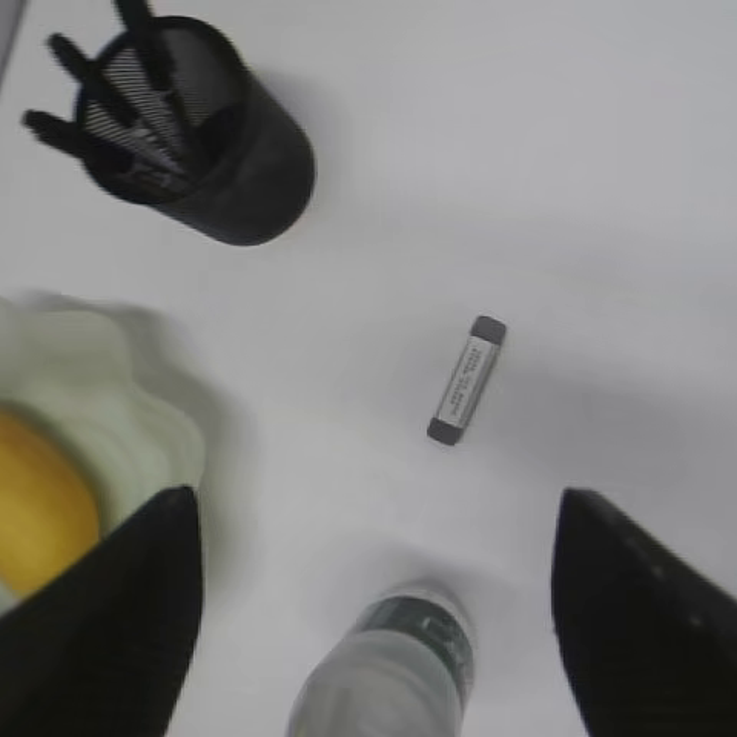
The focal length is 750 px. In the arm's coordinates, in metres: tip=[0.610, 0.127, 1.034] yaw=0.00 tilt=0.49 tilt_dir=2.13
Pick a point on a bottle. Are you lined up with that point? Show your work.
Bottle: pixel (395, 679)
Where the gripper would land: (506, 436)
Offset right in the image ≈ -0.026 m
Offset up in the image ≈ -0.071 m
Image right, in the arm's axes = (cos(yaw), sin(yaw)) = (cos(0.00), sin(0.00)) = (1.000, 0.000)
Image up, in the arm's axes = (-sin(yaw), cos(yaw)) = (0.000, 1.000)
Move = offset right × image right + offset up × image up = -0.026 × (1.000, 0.000) + (-0.071) × (0.000, 1.000) = (-0.026, -0.071) m
New position = tip + move = (0.610, 0.127) + (-0.026, -0.071) = (0.584, 0.056) m
Distance to move = √((-0.026)² + (-0.071)²) = 0.076 m
Lined up (within 0.02 m)? 0.076 ≥ 0.02, so no
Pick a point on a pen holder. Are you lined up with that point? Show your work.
Pen holder: pixel (241, 195)
Where the gripper would land: (506, 436)
Offset right in the image ≈ -0.112 m
Offset up in the image ≈ 0.110 m
Image right, in the arm's axes = (cos(yaw), sin(yaw)) = (cos(0.00), sin(0.00)) = (1.000, 0.000)
Image up, in the arm's axes = (-sin(yaw), cos(yaw)) = (0.000, 1.000)
Move = offset right × image right + offset up × image up = -0.112 × (1.000, 0.000) + 0.110 × (0.000, 1.000) = (-0.112, 0.110) m
New position = tip + move = (0.610, 0.127) + (-0.112, 0.110) = (0.498, 0.237) m
Distance to move = √((-0.112)² + 0.110²) = 0.157 m
Lined up (within 0.02 m)? 0.157 ≥ 0.02, so no
